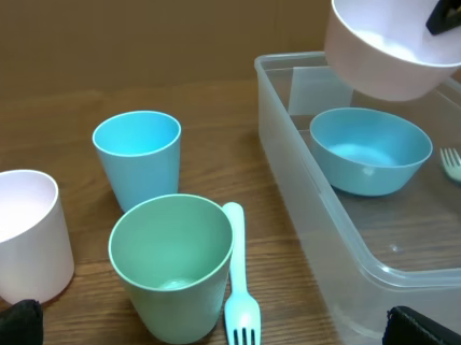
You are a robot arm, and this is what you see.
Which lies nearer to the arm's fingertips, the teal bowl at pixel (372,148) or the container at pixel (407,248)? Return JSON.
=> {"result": "container"}
